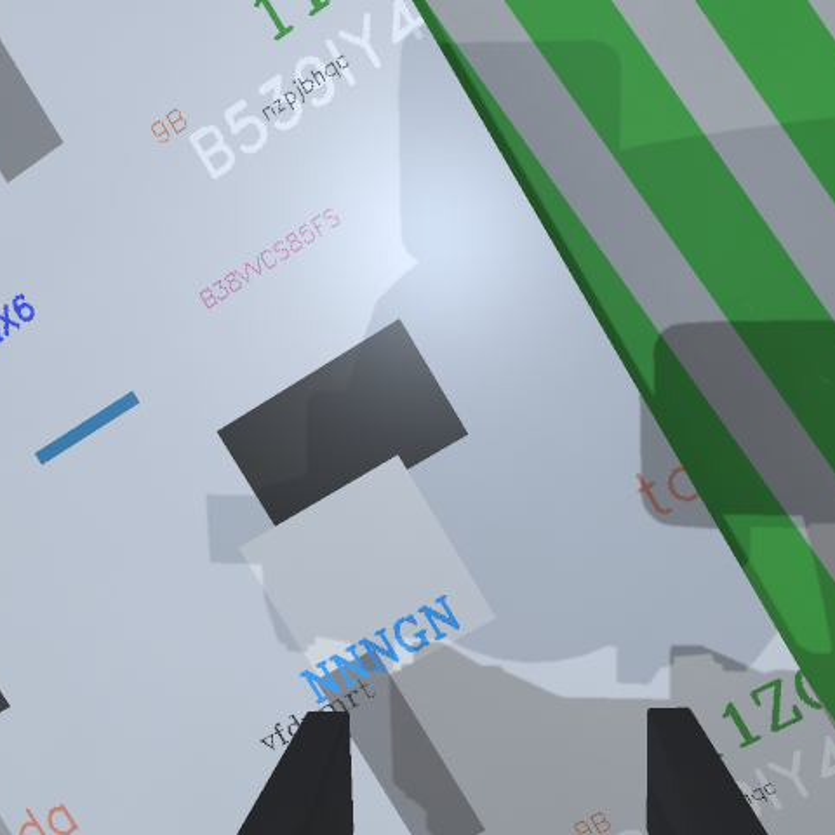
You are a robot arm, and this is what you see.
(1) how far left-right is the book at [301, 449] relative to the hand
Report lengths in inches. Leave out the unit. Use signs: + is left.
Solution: 1.5
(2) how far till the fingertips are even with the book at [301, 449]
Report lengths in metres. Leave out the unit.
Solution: 0.044
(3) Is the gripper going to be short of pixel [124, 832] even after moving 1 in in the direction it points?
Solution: Yep
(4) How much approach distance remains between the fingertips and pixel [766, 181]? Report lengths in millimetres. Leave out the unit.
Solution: 60
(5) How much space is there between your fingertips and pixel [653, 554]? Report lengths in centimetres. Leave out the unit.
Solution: 5.3
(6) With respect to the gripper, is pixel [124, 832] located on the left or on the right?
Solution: left
